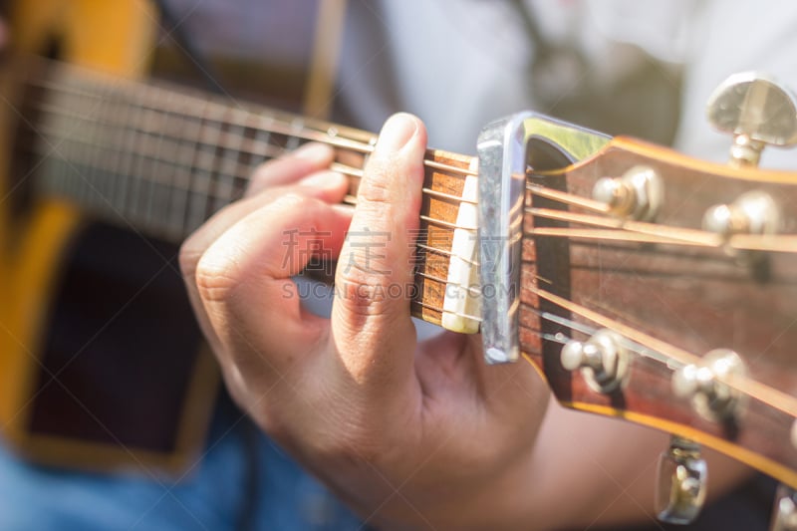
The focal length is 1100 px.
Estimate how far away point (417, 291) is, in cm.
26.2
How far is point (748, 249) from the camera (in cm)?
21.4
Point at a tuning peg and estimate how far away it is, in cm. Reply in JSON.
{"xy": [680, 482], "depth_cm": 23.7}
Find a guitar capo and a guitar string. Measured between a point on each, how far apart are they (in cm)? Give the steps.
Guitar capo: pixel (507, 213), depth: about 23.8 cm
Guitar string: pixel (248, 121), depth: about 37.2 cm
Offset in the image plane: about 8.3 cm
Depth offset = 37.2 - 23.8 = 13.4 cm
Distance = sqrt(offset in the image plane^2 + depth offset^2) = sqrt(8.3^2 + 13.4^2) = 15.8 cm
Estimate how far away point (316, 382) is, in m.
0.288
